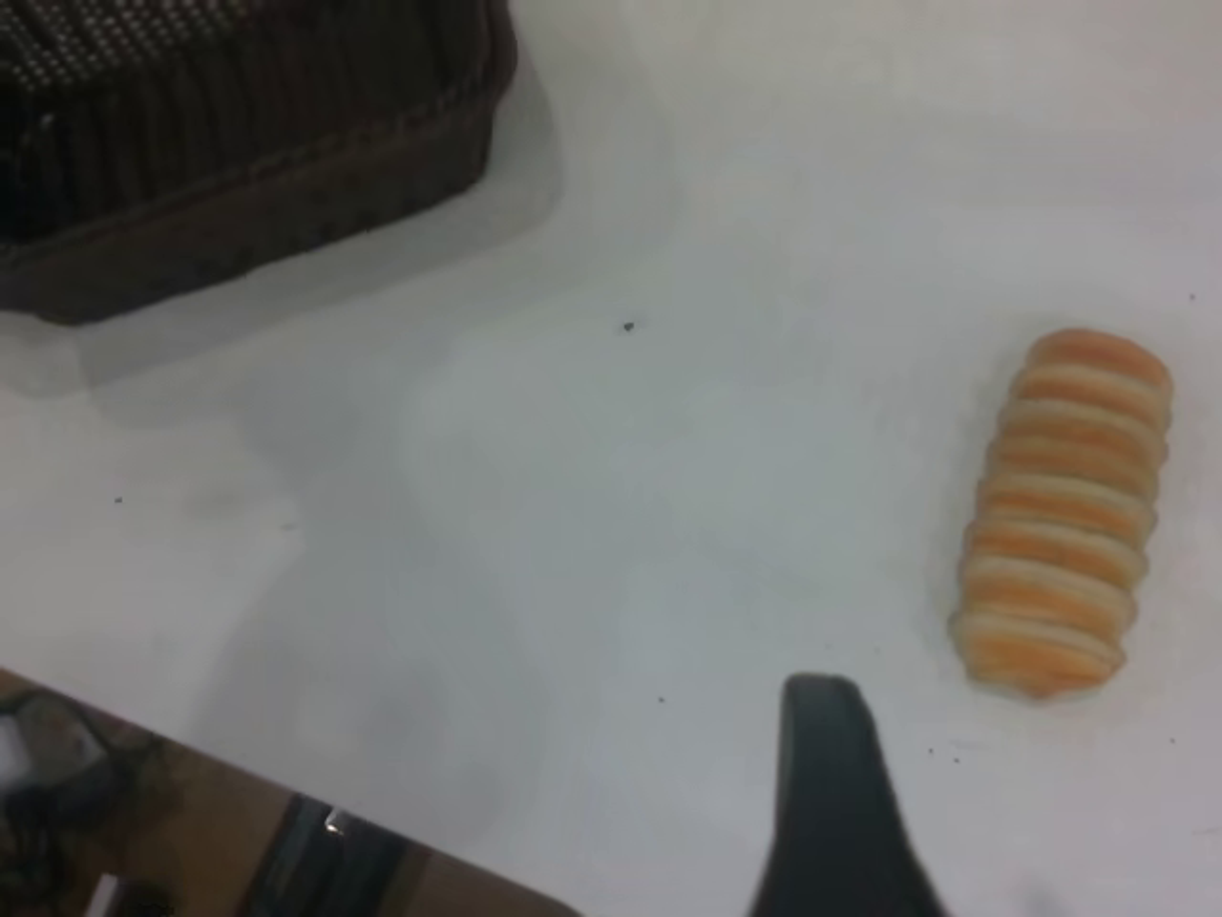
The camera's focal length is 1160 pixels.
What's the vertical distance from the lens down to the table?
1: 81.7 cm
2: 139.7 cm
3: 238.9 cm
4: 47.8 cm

4

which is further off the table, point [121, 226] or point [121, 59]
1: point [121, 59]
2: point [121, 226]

2

